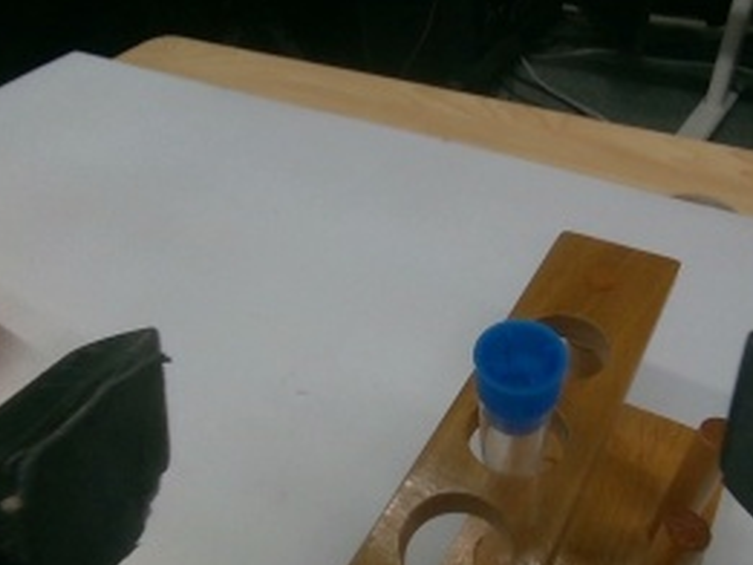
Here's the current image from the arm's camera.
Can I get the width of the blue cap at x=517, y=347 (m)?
0.015 meters

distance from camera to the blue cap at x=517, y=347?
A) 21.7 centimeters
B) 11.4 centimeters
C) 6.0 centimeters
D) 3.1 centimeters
B) 11.4 centimeters

